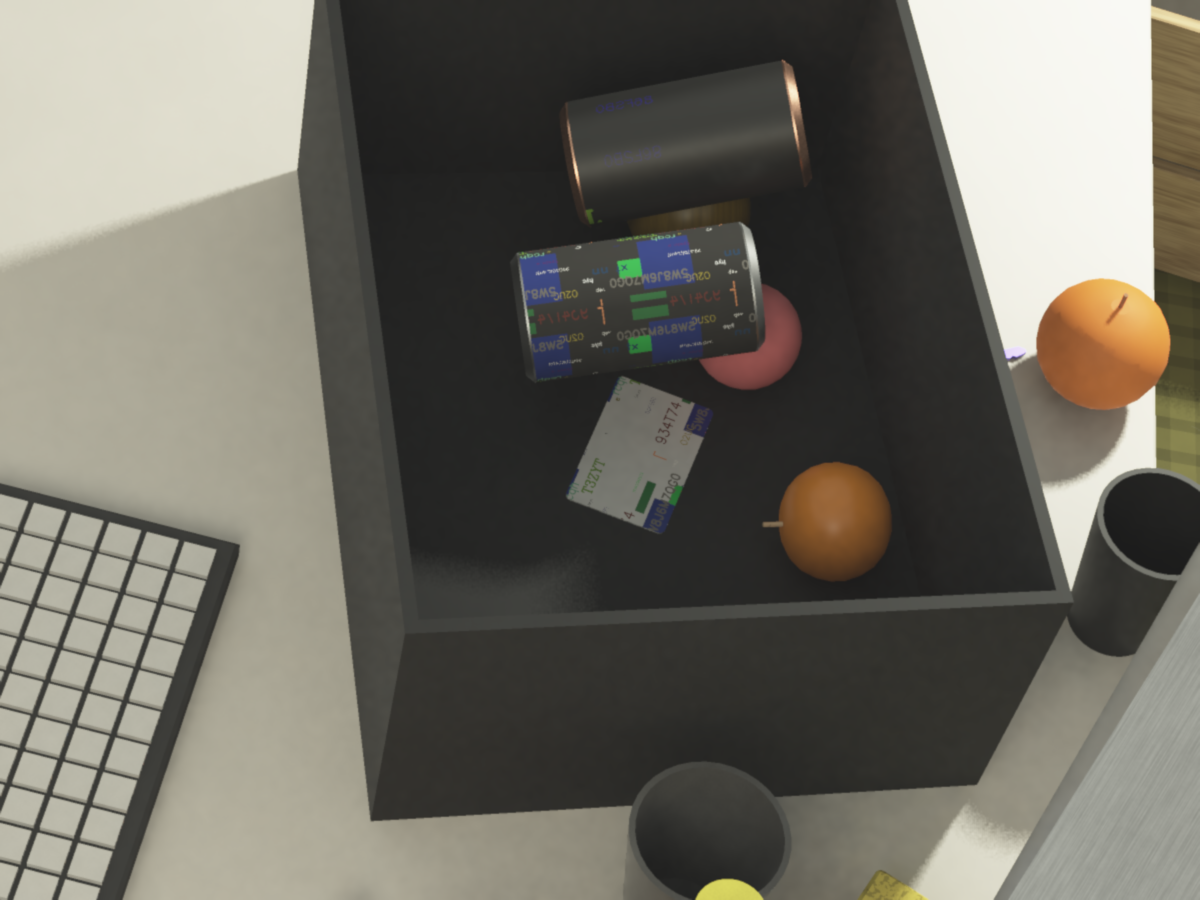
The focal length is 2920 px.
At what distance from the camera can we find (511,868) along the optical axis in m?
1.371

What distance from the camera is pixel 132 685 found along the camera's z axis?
138.1 cm

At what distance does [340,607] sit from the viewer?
56.67 inches

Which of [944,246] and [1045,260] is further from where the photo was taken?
[1045,260]

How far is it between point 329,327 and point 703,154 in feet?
0.685

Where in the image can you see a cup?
(1148, 537)

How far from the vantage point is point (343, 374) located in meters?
1.419

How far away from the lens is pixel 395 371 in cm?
152.3

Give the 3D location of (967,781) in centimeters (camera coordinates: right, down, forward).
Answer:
(18.0, 16.2, 143.1)

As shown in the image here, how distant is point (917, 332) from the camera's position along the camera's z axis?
1482 mm

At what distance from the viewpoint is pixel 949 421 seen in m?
1.438

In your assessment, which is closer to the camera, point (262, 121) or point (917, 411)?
point (917, 411)

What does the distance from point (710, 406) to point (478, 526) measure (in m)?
0.150

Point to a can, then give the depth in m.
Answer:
(638, 301), 1.445 m

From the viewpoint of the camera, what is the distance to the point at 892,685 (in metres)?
1.338

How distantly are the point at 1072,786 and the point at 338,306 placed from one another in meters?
0.621

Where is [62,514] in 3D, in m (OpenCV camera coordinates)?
(-0.263, 0.032, 1.426)

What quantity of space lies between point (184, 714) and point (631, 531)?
25.1 cm
